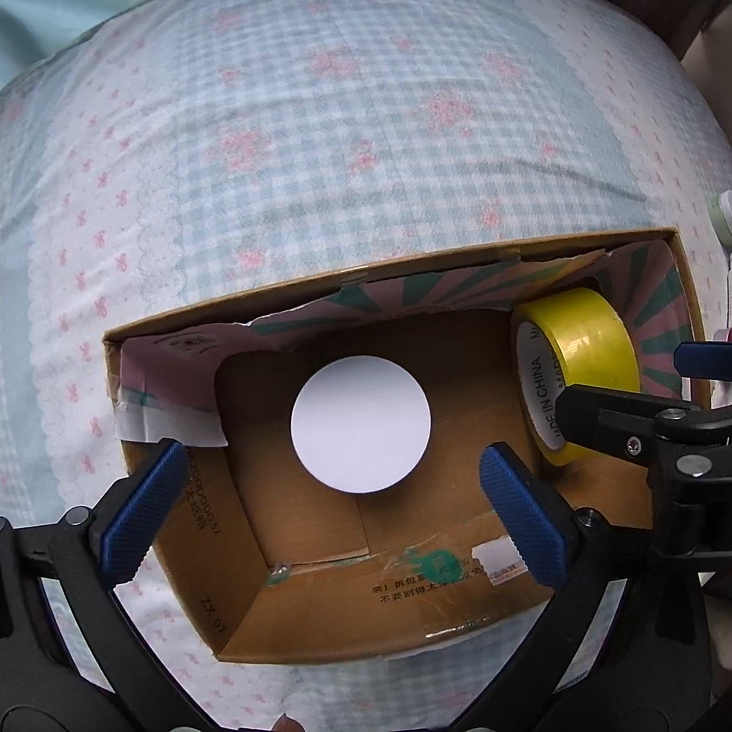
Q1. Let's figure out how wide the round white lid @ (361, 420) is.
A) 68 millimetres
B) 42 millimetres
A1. A) 68 millimetres

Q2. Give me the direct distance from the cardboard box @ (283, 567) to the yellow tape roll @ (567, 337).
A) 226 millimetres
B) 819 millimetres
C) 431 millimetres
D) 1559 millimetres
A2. A) 226 millimetres

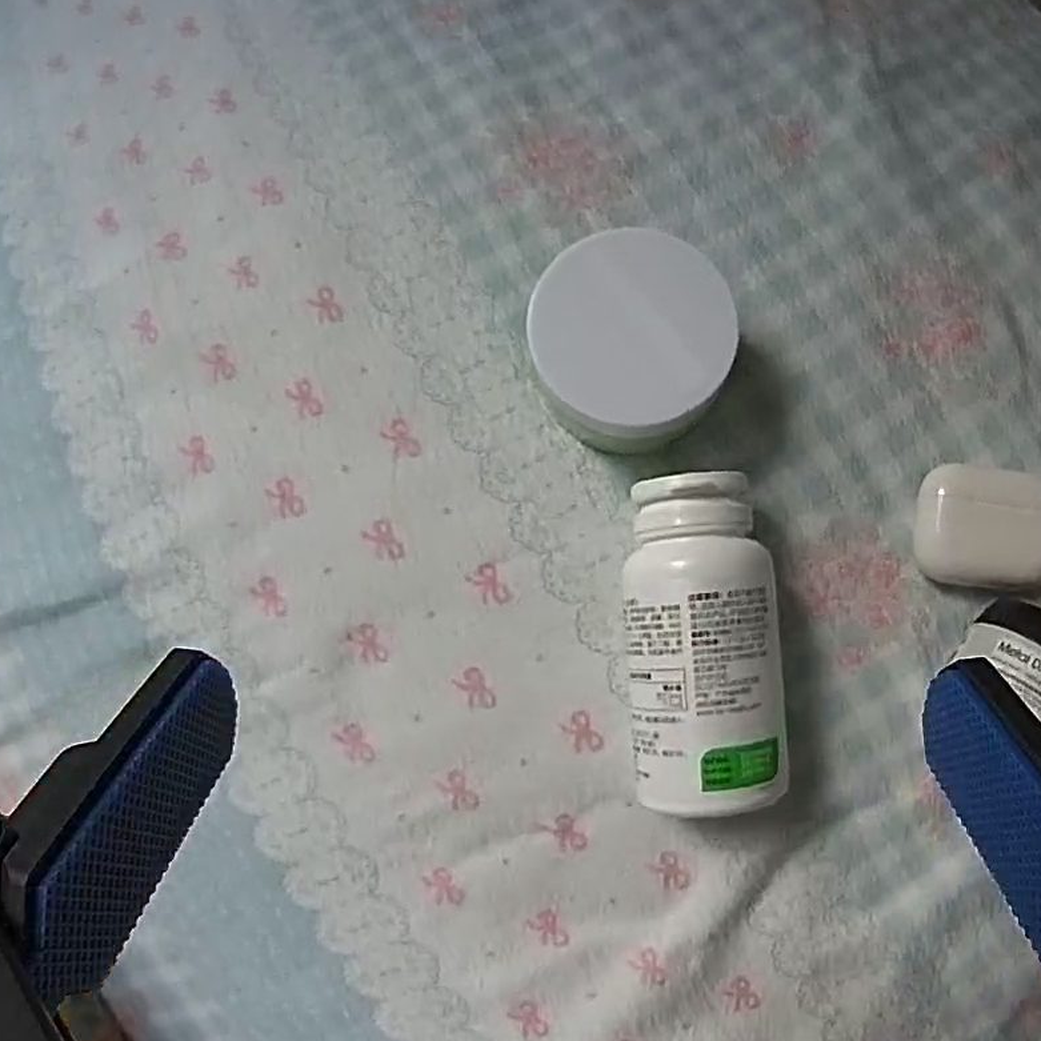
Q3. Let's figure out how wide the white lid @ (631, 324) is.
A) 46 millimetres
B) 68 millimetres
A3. B) 68 millimetres

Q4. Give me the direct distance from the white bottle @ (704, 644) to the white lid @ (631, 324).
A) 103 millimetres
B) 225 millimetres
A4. A) 103 millimetres

